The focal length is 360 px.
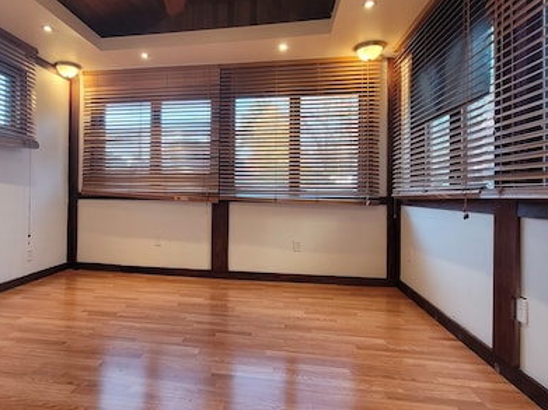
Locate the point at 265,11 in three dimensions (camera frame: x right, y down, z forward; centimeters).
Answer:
(-11, -199, 363)

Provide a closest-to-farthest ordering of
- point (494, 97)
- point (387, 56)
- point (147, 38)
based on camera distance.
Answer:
point (494, 97) → point (147, 38) → point (387, 56)

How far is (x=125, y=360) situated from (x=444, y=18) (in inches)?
123

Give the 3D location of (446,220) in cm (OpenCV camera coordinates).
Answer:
(125, 10, 296)

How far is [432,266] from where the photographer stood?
322 centimetres

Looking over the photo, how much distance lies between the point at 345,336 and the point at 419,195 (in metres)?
1.35

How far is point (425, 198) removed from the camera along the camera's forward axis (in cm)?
316

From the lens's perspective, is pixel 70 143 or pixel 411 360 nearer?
pixel 411 360

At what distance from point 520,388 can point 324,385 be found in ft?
3.19

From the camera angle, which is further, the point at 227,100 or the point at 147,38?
the point at 227,100

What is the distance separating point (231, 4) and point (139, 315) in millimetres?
3142

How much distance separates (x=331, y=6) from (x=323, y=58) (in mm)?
505

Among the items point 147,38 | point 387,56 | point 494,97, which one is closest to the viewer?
point 494,97

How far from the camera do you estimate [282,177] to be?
3.97 meters

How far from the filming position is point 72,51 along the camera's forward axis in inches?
133

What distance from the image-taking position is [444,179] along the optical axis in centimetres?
283

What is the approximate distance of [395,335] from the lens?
9.04 feet

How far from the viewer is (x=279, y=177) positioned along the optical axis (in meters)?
3.98

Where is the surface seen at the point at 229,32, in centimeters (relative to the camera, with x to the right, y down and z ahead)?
(-45, -166, 335)

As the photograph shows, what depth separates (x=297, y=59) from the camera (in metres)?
3.91

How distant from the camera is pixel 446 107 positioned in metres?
2.77

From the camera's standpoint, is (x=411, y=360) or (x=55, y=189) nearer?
(x=411, y=360)

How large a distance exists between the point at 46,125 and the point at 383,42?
3.65m
